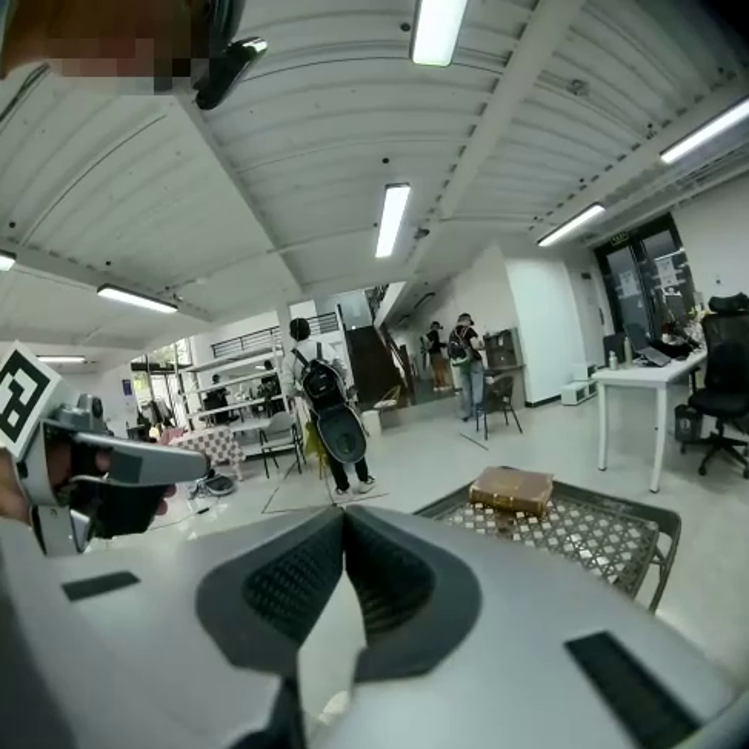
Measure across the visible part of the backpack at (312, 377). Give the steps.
True span ≈ 29.2 cm
Edges: (299, 382), (336, 369)
Span in pixels = √((336 − 299)² + (382 − 369)²) = 39 px
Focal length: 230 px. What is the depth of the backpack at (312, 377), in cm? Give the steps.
Depth = focal length × true span ÷ span in pixels = 230 × 29.2 ÷ 39 = 172.2 cm
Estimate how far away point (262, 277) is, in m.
3.236
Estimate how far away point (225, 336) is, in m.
6.320
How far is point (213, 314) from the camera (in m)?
3.990
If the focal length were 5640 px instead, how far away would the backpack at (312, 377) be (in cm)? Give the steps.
Depth = focal length × true span ÷ span in pixels = 5640 × 29.2 ÷ 39 = 4222.8 cm
